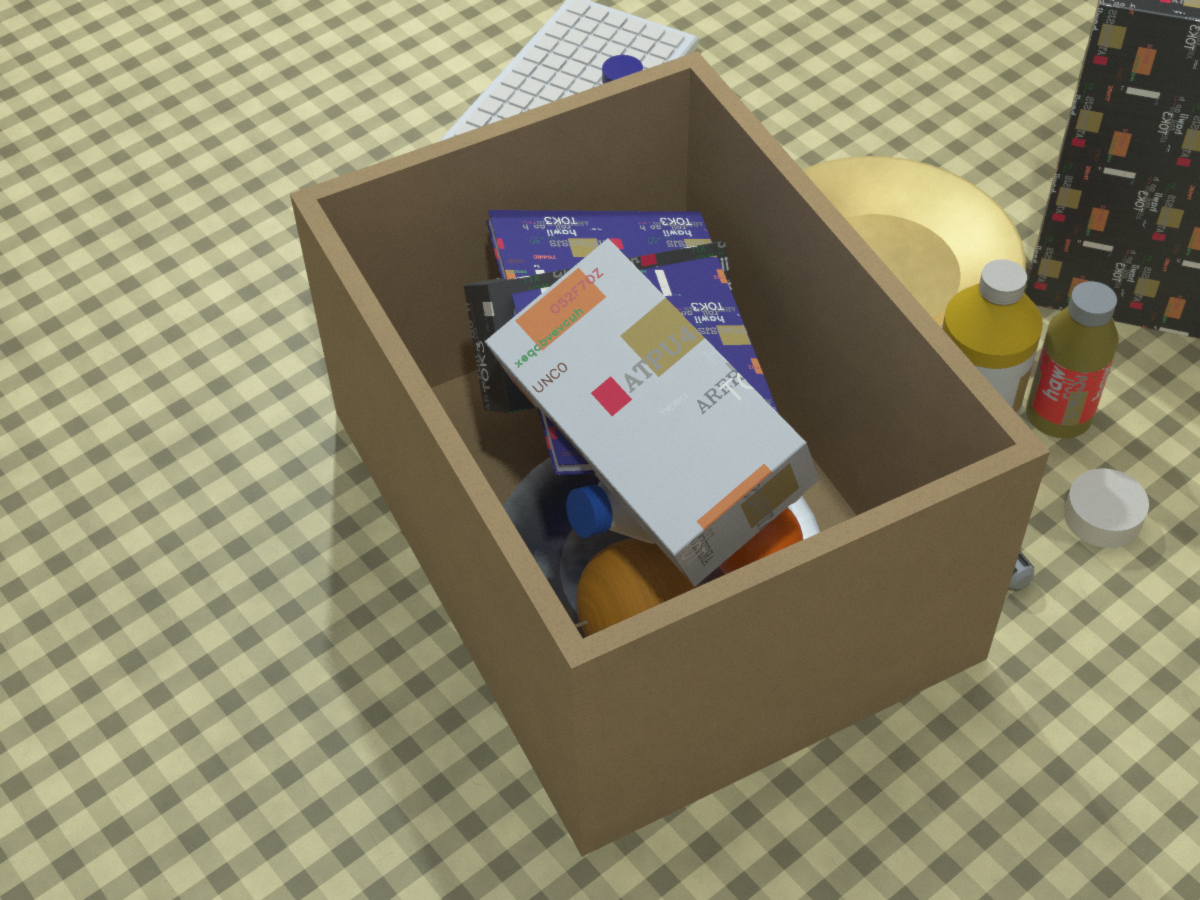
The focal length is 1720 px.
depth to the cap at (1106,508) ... 118.3 centimeters
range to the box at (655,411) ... 98.1 centimeters
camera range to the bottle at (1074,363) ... 118.7 centimeters
